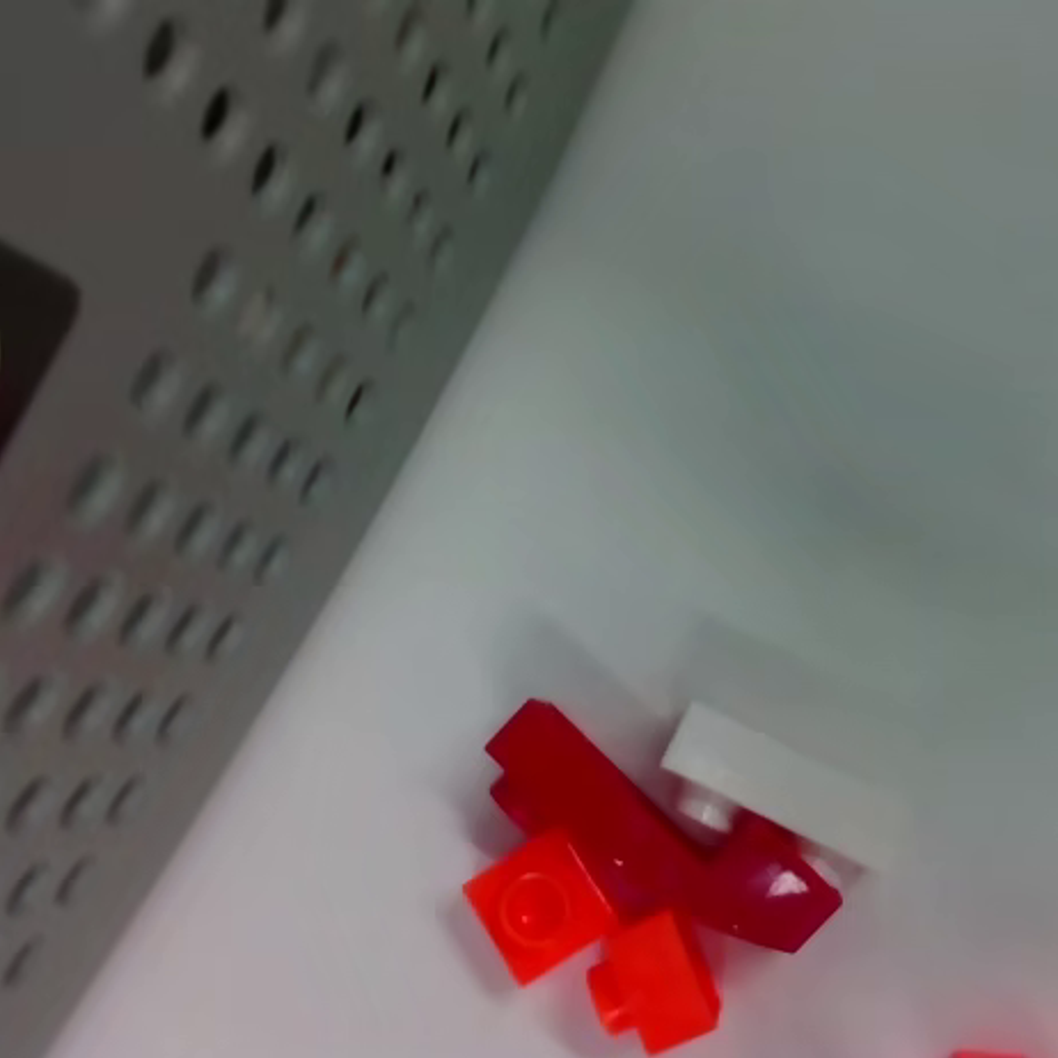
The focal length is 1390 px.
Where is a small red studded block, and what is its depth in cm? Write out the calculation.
Pixel: (537, 903)
Edges: (511, 857), (569, 955)
Span in the image = sqrt((569 - 511)^2 + (955 - 857)^2) = 114 px
Actual span ≈ 1.5 cm
Distance = focal length * actual span / span in the image = 1390 * 1.5 / 114 = 18.3 cm
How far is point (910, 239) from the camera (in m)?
0.198
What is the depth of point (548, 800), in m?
0.179
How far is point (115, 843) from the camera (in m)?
0.158
